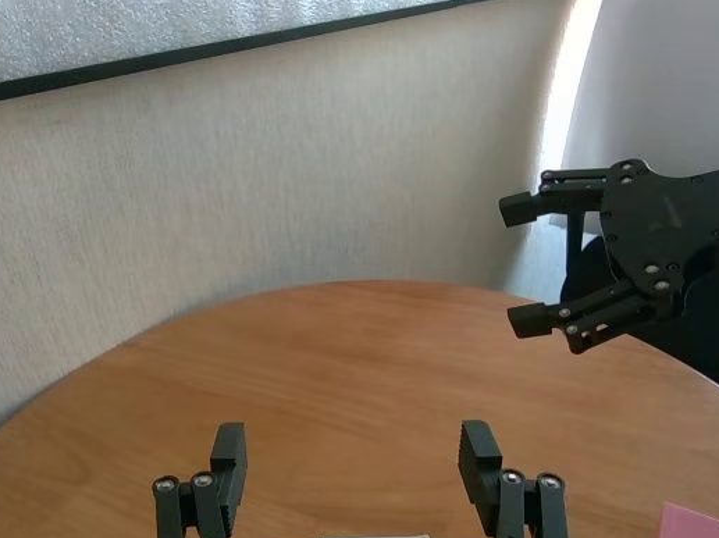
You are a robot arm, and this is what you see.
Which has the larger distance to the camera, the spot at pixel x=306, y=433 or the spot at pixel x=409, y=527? spot at pixel x=306, y=433
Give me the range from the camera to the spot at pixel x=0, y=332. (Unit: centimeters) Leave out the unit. 41.5
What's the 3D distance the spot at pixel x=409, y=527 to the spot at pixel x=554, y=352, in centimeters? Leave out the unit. 21.4
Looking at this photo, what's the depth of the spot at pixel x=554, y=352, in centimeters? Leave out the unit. 47.1
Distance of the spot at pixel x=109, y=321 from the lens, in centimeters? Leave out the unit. 49.5
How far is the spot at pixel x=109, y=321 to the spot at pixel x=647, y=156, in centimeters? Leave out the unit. 124.3
